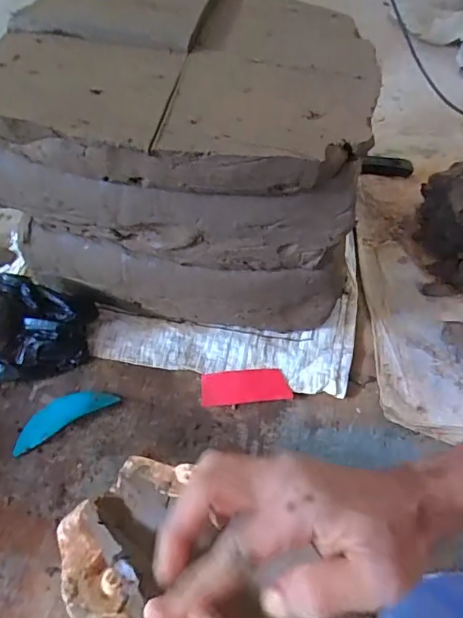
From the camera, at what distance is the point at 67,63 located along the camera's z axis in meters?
0.504

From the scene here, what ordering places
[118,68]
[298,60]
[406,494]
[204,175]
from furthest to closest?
[298,60] → [118,68] → [204,175] → [406,494]

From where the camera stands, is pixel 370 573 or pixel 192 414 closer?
pixel 370 573

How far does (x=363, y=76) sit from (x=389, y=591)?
47.6 cm

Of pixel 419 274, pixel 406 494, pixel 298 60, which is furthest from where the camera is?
pixel 419 274

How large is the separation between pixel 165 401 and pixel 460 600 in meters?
0.357

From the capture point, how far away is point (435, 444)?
1.814 ft

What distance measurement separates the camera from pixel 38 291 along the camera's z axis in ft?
1.988

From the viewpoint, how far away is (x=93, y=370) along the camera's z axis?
0.620 m

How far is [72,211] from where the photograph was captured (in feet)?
1.746

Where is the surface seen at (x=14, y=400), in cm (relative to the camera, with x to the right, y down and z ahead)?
(-25.9, 10.8, 60.1)

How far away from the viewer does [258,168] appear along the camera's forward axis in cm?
42.3

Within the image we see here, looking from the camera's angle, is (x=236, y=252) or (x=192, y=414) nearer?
(x=236, y=252)

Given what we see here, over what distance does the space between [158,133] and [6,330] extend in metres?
0.326

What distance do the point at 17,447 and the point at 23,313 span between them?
153 millimetres

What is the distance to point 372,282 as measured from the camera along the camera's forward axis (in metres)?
0.712

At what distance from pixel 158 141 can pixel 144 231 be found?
0.454 ft

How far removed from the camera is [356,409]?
1.915ft

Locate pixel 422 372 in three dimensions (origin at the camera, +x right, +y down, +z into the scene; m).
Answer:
(0.246, 0.081, 0.614)

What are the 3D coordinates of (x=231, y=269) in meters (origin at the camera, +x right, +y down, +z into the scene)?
(0.001, -0.045, 0.549)

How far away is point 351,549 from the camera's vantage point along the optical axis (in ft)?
0.809

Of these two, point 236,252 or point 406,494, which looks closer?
point 406,494

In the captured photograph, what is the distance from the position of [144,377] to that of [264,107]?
35.0 cm
